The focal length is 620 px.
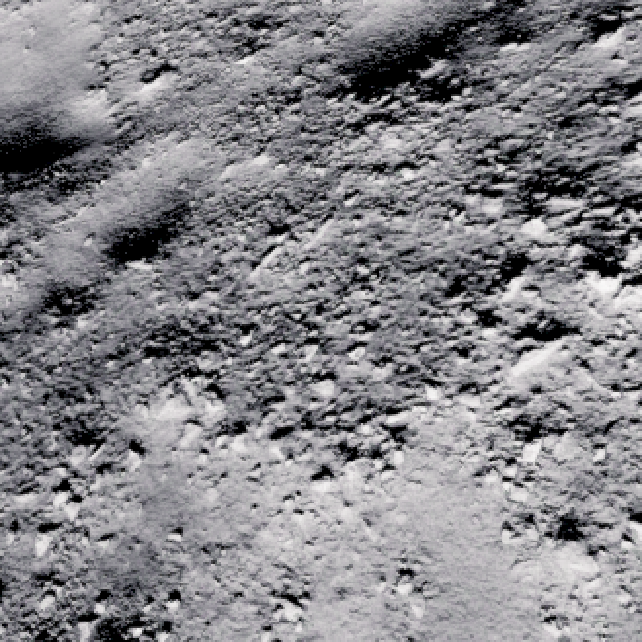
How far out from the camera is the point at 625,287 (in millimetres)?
1786

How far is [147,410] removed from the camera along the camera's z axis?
2.40 meters

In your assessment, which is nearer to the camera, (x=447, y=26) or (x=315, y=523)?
(x=315, y=523)

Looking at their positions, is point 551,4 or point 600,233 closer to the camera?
point 600,233

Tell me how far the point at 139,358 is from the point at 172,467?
484mm

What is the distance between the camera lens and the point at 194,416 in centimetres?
229

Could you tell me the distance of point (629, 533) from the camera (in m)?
1.59

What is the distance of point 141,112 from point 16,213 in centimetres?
80

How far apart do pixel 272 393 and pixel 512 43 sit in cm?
166

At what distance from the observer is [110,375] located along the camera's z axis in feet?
8.38

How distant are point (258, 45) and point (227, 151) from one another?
0.68 metres

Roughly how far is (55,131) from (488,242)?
2.64m

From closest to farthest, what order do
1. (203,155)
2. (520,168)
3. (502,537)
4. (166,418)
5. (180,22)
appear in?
(502,537)
(520,168)
(166,418)
(203,155)
(180,22)

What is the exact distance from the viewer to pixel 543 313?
1.87 metres

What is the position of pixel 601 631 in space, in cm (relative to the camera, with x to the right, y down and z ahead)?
(68, 73, 155)

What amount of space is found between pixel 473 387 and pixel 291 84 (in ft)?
5.70

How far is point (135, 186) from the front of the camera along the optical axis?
3.01m

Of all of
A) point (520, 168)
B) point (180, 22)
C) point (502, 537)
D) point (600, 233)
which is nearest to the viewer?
point (502, 537)

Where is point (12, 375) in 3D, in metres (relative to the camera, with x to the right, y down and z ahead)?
(-1.23, 0.19, 2.80)

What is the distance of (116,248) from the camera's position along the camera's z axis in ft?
9.42

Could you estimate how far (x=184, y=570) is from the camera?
2072mm

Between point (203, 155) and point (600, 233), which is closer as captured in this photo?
point (600, 233)

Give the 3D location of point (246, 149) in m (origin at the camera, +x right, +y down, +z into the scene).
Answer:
(-0.33, -0.78, 2.79)
